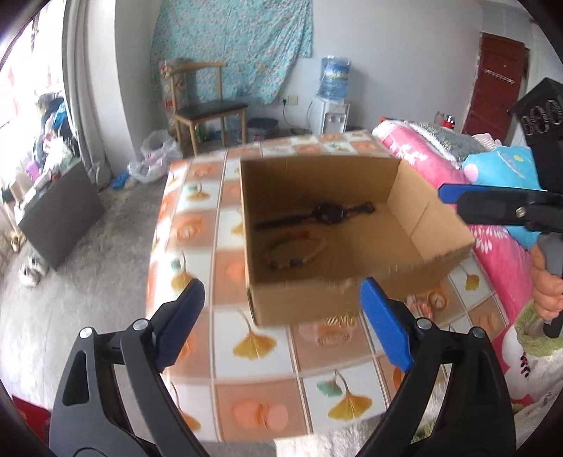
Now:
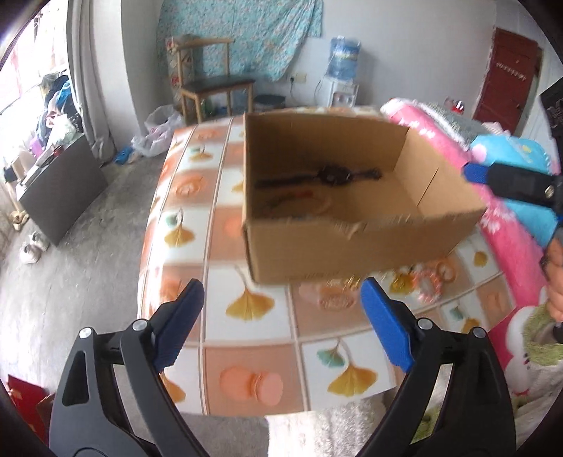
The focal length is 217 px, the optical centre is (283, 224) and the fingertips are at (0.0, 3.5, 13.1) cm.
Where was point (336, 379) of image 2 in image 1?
[335, 406]
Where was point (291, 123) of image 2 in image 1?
[286, 165]
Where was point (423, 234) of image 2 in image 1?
[413, 276]
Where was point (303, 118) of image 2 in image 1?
[299, 160]
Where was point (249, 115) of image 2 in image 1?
[244, 159]
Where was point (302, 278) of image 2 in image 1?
[301, 321]
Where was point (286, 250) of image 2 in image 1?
[285, 304]
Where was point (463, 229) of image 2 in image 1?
[453, 263]
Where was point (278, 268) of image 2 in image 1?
[279, 316]
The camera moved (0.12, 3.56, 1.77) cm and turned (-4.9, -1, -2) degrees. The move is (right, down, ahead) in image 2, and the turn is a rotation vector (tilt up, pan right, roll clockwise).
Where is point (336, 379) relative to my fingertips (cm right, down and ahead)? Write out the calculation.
Same point in image 1: (335, 406)
Lens distortion: too large to triangulate
Depth by eye ≈ 17.1 cm
Right of the camera ≈ 5.4 cm
Down from the camera ≈ 15.6 cm
Offset = (right, down, depth) - fingertips = (5.4, 15.6, 17.1) - (0.0, 3.5, 13.1) = (5.4, 12.1, 4.0) cm
Between the fingers? no
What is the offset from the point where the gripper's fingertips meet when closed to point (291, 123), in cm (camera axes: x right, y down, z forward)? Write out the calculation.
Same point in image 1: (286, 165)
Lens distortion: too large to triangulate
Depth by eye ≈ 31.3 cm
Right of the camera ≈ 1.3 cm
Down from the camera ≈ -15.7 cm
Offset = (right, down, depth) - fingertips = (1.3, -15.7, 31.3) - (0.0, 3.5, 13.1) = (1.3, -19.2, 18.2) cm
Between the fingers? no
